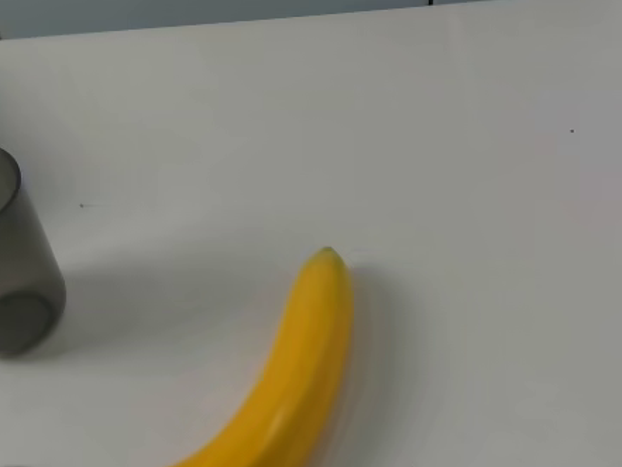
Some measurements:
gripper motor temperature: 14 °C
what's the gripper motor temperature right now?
14 °c
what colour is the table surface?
pale grey or off-white
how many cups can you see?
there's one cup in view.
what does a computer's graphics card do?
it handles the calculations needed to draw images and video on the screen.
How far does the point at (617,466) lie from the point of view of this shot? Roughly is fine. Reply in plain English.
It's about 16 inches away.
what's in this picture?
a yellow banana lies on a pale tabletop, with a grey see-through cup partly in view at the left edge.
